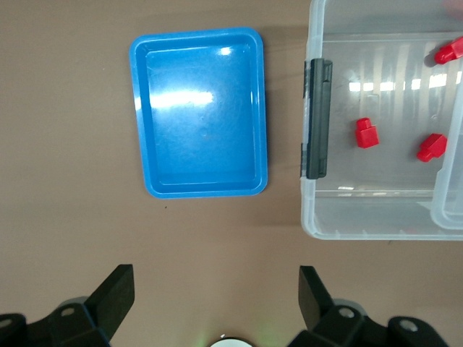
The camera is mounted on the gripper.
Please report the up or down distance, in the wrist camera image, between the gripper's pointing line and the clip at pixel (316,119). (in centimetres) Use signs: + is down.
-12.5
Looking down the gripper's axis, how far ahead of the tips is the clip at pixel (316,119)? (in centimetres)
26.6
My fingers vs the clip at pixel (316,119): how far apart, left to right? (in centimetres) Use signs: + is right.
+13.3
